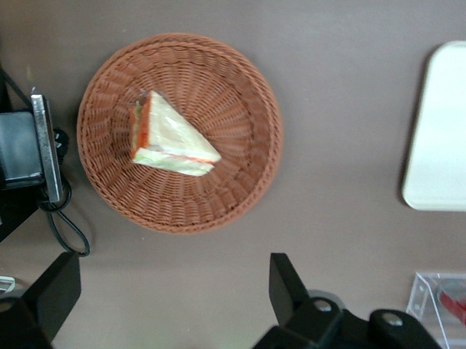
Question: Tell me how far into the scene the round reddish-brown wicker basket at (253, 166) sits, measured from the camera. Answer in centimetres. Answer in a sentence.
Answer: Looking through the camera, the round reddish-brown wicker basket at (253, 166) is about 49.1 centimetres away.

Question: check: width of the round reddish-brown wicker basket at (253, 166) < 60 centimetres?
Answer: yep

